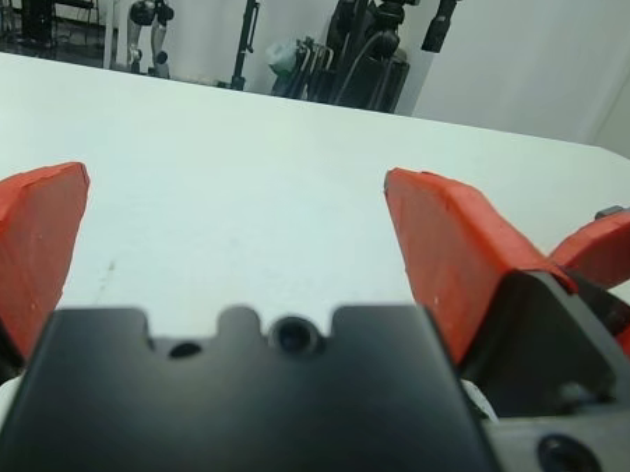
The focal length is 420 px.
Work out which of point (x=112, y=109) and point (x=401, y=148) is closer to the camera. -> point (x=112, y=109)
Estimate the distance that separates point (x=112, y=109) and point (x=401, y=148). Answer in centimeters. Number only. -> 35.4
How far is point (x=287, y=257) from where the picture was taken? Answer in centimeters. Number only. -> 25.6
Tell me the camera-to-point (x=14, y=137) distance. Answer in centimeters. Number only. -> 29.7
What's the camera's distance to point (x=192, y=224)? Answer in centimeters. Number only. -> 25.8
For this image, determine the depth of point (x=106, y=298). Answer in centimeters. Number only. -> 18.0
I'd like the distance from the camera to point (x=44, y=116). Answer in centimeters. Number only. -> 35.0
